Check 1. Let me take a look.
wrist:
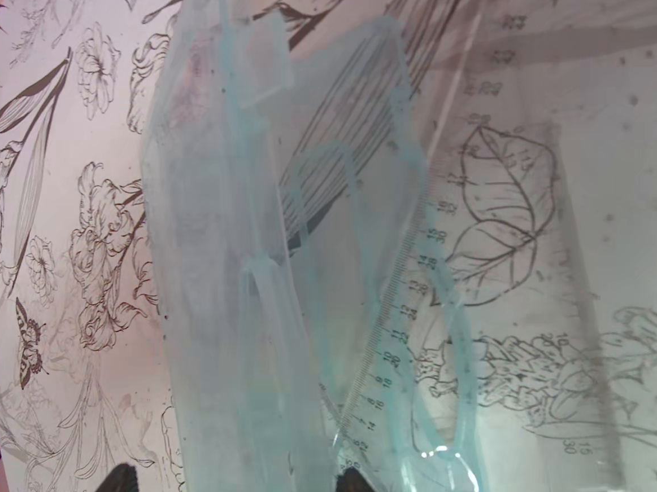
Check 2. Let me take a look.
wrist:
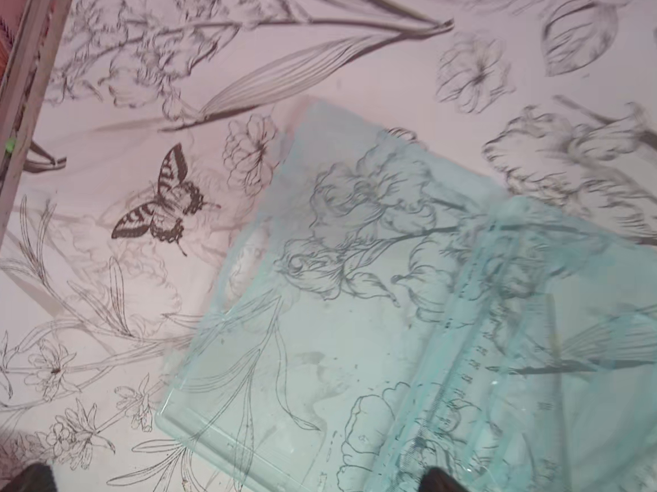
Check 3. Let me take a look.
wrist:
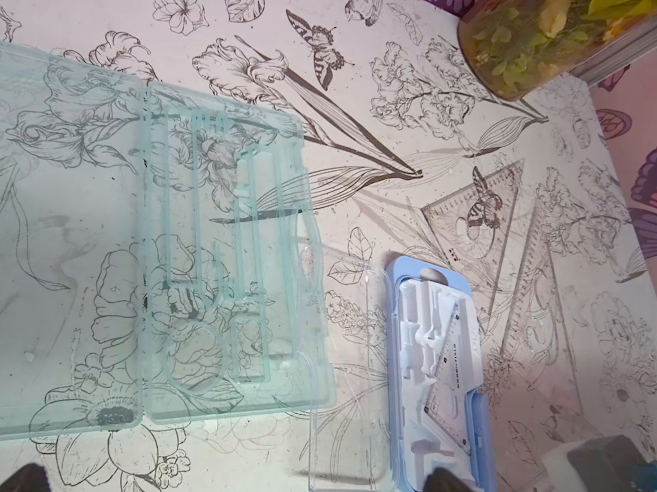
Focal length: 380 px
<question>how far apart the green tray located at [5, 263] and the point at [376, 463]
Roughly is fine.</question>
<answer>About 0.31 metres.</answer>
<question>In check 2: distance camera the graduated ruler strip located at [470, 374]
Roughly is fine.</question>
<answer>About 0.28 metres from the camera.</answer>
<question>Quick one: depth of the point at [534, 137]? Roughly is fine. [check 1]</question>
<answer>The depth is 0.16 metres.</answer>
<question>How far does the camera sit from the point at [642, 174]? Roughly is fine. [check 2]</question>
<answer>Roughly 0.33 metres from the viewpoint.</answer>
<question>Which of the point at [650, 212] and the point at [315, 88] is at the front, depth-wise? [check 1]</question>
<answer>That would be the point at [650, 212].</answer>
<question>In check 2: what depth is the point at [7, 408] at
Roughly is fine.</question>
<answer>The depth is 0.24 metres.</answer>
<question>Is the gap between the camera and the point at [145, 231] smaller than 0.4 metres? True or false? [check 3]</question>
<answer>true</answer>
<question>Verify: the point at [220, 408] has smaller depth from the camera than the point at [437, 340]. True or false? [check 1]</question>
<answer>false</answer>
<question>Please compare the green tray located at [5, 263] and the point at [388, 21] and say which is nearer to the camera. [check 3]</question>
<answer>The green tray located at [5, 263] is closer.</answer>
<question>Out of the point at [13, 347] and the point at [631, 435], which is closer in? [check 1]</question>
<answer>The nearer one is the point at [631, 435].</answer>
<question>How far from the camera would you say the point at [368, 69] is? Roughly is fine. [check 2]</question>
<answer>0.33 metres or so.</answer>
